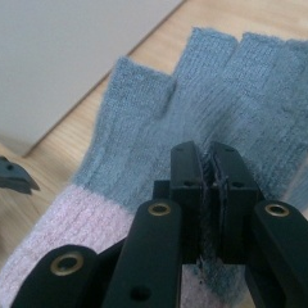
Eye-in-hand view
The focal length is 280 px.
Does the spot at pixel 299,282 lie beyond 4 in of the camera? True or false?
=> False.
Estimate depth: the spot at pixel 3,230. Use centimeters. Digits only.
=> 21.8
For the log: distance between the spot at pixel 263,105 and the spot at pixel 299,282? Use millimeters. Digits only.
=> 69
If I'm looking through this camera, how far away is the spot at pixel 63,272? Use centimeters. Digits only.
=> 5.3
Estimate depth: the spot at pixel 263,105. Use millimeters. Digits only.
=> 100
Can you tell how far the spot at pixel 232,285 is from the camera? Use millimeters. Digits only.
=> 82
